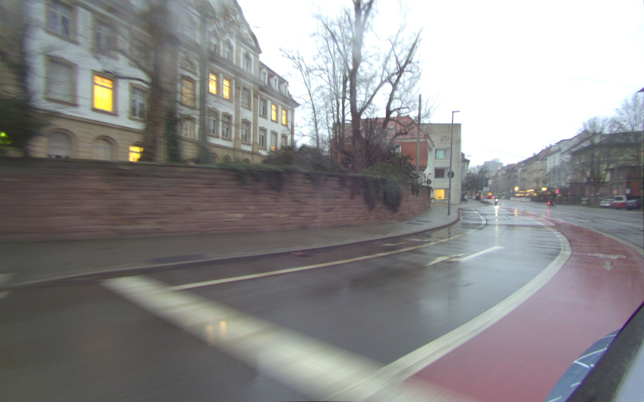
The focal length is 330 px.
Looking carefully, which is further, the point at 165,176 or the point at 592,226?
the point at 592,226

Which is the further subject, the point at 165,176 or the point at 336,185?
the point at 336,185

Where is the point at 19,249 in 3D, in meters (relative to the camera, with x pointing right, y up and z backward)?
(-7.49, -1.27, -8.35)

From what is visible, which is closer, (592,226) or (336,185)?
(336,185)

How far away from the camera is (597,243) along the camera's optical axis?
11.4 metres

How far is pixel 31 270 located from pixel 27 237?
3.94 metres

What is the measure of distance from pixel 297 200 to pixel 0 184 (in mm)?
9195

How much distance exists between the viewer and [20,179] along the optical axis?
949cm

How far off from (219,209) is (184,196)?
1.28 meters

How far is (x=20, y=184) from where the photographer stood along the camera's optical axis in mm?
9488

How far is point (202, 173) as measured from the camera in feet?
38.0

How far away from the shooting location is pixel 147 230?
426 inches

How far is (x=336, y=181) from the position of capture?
15295mm

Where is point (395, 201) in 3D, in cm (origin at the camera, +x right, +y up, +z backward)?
(437, -24, -1880)

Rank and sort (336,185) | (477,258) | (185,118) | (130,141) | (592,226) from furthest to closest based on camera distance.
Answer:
(130,141) > (592,226) > (336,185) > (185,118) > (477,258)

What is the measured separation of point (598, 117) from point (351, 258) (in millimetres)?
64923

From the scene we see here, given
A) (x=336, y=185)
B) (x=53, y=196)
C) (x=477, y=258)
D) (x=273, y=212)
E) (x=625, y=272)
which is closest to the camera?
(x=625, y=272)

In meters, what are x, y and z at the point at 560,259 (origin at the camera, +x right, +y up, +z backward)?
(6.11, -1.51, -8.37)

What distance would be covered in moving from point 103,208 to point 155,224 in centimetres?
152

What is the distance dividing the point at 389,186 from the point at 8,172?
51.1 ft

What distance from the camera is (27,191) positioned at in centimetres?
956

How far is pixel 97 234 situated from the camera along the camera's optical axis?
10206mm

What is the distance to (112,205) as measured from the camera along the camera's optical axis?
1037cm
